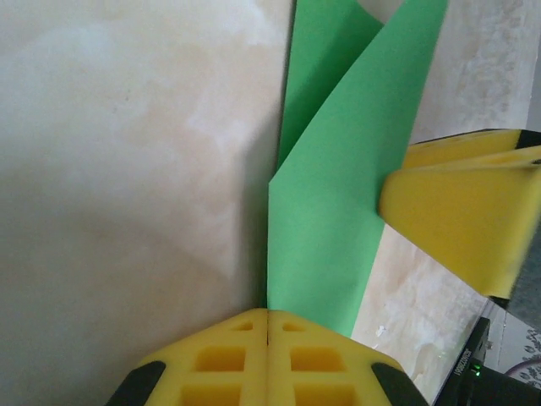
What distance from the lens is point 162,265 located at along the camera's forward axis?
0.246 feet

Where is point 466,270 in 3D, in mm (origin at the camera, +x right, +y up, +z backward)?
(51, -16, -83)

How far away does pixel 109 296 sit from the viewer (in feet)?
0.22

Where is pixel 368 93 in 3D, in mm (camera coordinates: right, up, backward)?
(30, 33, -97)

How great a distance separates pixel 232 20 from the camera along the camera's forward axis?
0.08 m

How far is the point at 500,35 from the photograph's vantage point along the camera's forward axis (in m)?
0.27

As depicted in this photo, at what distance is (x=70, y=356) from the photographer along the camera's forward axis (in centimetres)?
6.3

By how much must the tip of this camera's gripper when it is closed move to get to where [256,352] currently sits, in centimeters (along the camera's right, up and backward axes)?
(-0.3, 0.4, 2.6)

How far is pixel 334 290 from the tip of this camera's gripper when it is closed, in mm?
27

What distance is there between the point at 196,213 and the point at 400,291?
150 millimetres

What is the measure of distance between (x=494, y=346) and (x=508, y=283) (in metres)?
0.63

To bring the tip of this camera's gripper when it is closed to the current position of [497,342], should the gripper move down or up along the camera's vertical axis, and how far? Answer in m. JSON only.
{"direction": "down", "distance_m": 0.203}

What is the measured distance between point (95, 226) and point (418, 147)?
0.412 ft

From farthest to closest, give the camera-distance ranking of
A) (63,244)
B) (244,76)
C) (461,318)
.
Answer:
(461,318)
(244,76)
(63,244)

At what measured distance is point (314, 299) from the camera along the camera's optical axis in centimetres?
10.5

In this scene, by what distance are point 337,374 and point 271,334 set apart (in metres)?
0.02

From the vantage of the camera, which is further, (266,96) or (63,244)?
(266,96)

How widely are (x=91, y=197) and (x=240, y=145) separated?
0.04 m

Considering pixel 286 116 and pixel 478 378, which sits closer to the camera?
pixel 286 116

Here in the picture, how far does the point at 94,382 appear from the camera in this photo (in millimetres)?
67

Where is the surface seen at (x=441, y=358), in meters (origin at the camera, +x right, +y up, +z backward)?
(0.156, -0.134, -0.290)

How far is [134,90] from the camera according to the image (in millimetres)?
64

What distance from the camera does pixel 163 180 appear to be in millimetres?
72

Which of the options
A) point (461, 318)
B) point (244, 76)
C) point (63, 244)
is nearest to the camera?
point (63, 244)

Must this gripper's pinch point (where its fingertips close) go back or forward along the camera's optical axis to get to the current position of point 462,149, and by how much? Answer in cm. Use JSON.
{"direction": "forward", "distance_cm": 3.5}

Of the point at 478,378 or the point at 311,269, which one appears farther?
the point at 478,378

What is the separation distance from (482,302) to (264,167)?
1.390ft
